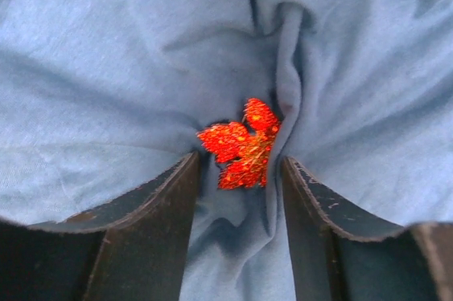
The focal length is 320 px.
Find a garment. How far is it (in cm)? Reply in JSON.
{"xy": [137, 37], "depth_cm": 13.7}
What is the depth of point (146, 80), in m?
0.14
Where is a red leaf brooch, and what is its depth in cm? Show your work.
Pixel: (240, 148)
Edge pixels: (215, 159), (276, 134)
Span in pixels = √((276 - 215)² + (159 - 134)²) = 66 px
True span ≈ 3.1 cm
Distance from the camera = focal length · true span / span in pixels = 320 · 3.1 / 66 = 15.0 cm
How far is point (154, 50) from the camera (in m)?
0.14
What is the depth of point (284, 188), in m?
0.13
